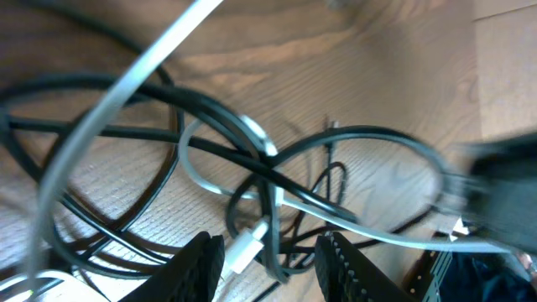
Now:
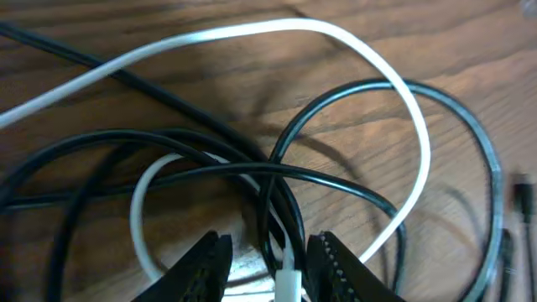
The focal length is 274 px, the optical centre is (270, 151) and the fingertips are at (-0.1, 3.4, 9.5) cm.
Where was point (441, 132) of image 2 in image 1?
[271, 85]
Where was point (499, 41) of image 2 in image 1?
[311, 24]
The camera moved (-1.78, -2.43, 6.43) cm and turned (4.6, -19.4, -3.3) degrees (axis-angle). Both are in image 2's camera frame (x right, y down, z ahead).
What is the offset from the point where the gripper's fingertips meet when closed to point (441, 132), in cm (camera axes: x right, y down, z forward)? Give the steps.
In image 1: (271, 85)
Lens distortion: small
Corrected for the turn = (271, 85) rotated by (-4.6, 19.4, 3.3) degrees = (370, 108)
Disparity in x = 370 - 441 = -71 px
Pixels from centre = 370 - 270 = 100 px
Depth = (focal length * move right - pixels from centre * move ahead) / disparity = (274 * (-1.78) - 100 * 6.43) / (-71) = (-487.72 - 643) / (-71) = -1130.72 / (-71) = 15.9 cm
Right of the camera ~ 10.1 cm
Down from the camera ~ -1.1 cm
From the fingertips = (right, down, depth) - fingertips = (10.1, -1.1, 15.9) - (-0.1, 3.4, 9.5) = (10.2, -4.5, 6.4) cm
Between the fingers? no
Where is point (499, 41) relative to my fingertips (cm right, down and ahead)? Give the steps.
In image 1: (311, 24)
Lens distortion: small
Corrected for the turn = (311, 24) rotated by (-4.6, 19.4, 3.3) degrees = (419, 42)
Disparity in x = 419 - 499 = -80 px
Pixels from centre = 419 - 270 = 149 px
Depth = (focal length * move right - pixels from centre * move ahead) / disparity = (274 * (-1.78) - 149 * 6.43) / (-80) = (-487.72 - 958.07) / (-80) = -1445.79 / (-80) = 18.1 cm
Right of the camera ~ 15.4 cm
Down from the camera ~ -7.4 cm
From the fingertips = (right, down, depth) - fingertips = (15.4, -7.4, 18.1) - (-0.1, 3.4, 9.5) = (15.5, -10.8, 8.6) cm
Between the fingers? no
